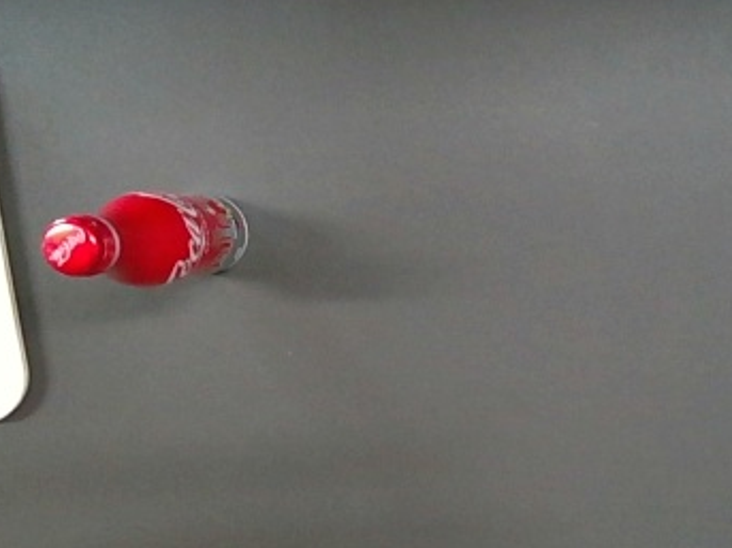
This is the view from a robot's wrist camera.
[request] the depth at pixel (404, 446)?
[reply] approx. 56.1 centimeters
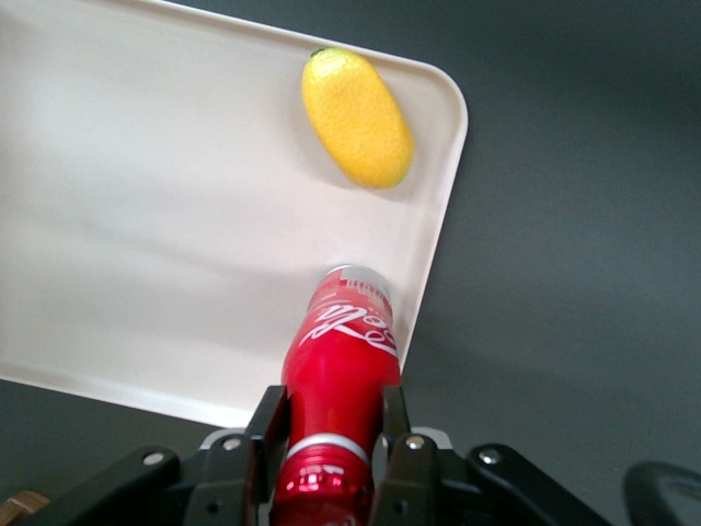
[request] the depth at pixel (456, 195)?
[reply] approx. 27.5 centimeters
